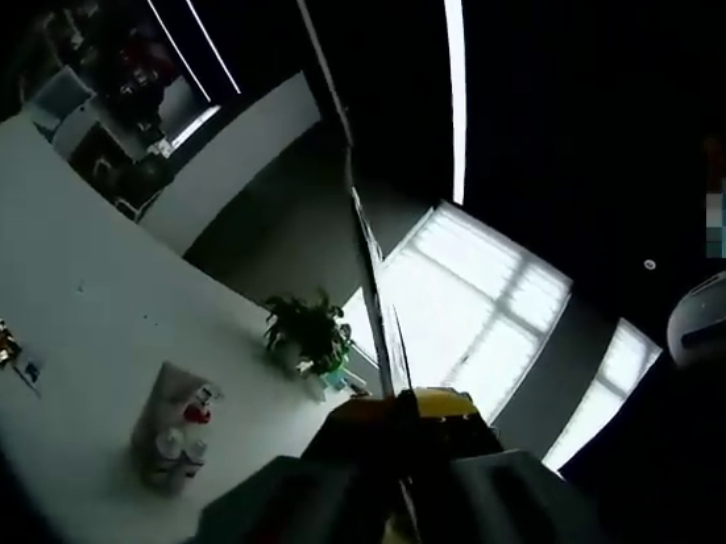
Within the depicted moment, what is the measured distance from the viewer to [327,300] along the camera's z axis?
118.9 cm

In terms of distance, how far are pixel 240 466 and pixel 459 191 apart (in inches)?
101.55

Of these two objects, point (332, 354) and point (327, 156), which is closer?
point (332, 354)

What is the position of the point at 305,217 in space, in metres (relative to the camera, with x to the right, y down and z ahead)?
(-0.700, -0.638, 3.235)

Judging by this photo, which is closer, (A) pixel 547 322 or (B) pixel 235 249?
(A) pixel 547 322

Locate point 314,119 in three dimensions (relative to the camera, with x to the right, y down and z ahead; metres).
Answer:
(-0.633, -1.845, 2.989)

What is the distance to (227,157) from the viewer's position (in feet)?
8.161

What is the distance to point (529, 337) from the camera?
218.7 centimetres

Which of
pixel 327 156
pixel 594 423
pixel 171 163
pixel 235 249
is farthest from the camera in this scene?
pixel 327 156

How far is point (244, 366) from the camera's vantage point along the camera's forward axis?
78.7cm

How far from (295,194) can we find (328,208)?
556 mm

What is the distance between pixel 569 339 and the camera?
1.999 meters

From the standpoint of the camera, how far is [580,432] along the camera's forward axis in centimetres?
164.4

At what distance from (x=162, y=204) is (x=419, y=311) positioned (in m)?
2.784

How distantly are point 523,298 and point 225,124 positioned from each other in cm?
344.3

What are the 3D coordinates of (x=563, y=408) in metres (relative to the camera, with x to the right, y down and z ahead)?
(1.733, 1.256, 1.766)

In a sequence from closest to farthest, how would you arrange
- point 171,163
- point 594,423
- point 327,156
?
point 594,423 → point 171,163 → point 327,156

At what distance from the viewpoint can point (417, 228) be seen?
2.931 metres

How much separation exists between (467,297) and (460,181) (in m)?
1.092

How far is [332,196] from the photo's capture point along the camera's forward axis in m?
3.291

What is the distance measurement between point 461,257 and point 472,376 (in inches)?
46.62

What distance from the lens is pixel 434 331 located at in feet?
8.127

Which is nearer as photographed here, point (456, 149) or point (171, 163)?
point (456, 149)
